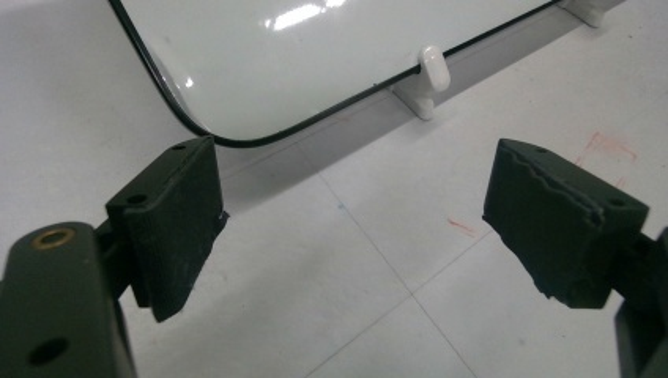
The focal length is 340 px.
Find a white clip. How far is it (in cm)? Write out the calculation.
Pixel: (416, 90)
Edges: (410, 106), (445, 60)
Size in the image = √((445 − 410)² + (106 − 60)²) = 58 px
Physical size ≈ 3.1 cm
Distance = focal length × physical size / size in the image = 340 × 3.1 / 58 = 18.2 cm
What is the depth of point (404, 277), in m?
0.149
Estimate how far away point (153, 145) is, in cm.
16.9
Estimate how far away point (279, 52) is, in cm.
13.8
